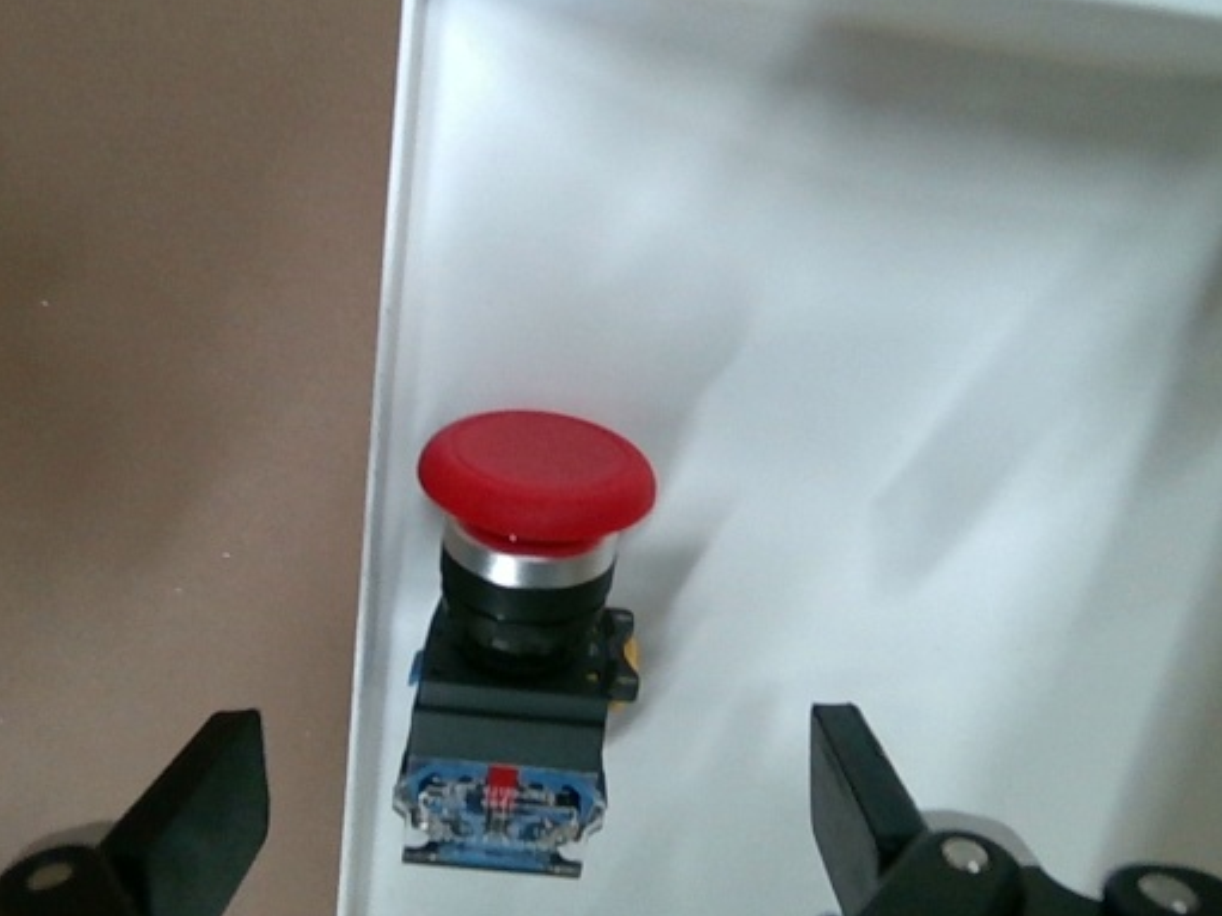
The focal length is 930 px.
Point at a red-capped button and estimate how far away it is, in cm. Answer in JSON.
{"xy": [532, 479], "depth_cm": 21.0}
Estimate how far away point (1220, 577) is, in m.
0.244
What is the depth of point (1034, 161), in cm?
21.9
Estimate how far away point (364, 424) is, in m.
0.329
